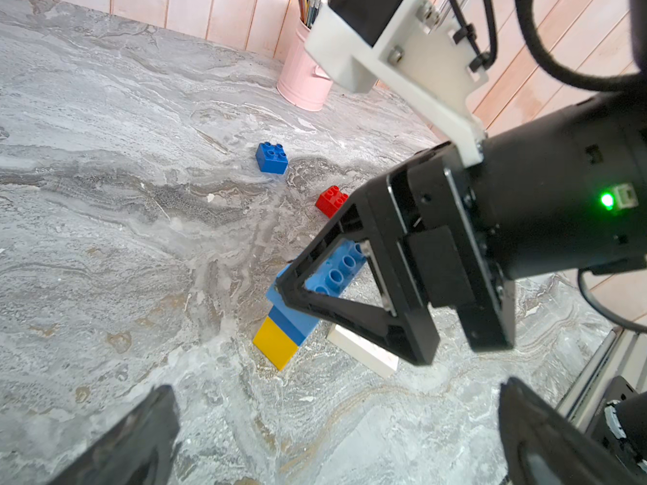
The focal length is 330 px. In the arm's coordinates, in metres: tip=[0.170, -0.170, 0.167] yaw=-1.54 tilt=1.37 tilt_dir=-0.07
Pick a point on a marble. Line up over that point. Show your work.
Marble: at (90, 229)
Going straight down, the gripper lands: below the picture
Offset right in the picture ≈ -0.144 m
Offset up in the picture ≈ 0.150 m
Picture right, in the arm's axes = (cos(yaw), sin(yaw)) = (cos(-1.54), sin(-1.54)) = (0.031, -1.000)
Picture up, in the arm's axes = (-sin(yaw), cos(yaw)) = (1.000, 0.031)
Move = offset right × picture right + offset up × picture up = -0.144 × (0.031, -1.000) + 0.150 × (1.000, 0.031) = (0.146, 0.149) m
Target = tip + move = (0.170, -0.170) + (0.146, 0.149) = (0.316, -0.021) m
Length of the move = √(0.146² + 0.149²) = 0.209 m
Lined up before moving (within 0.02 m)? 0.209 ≥ 0.02, so no
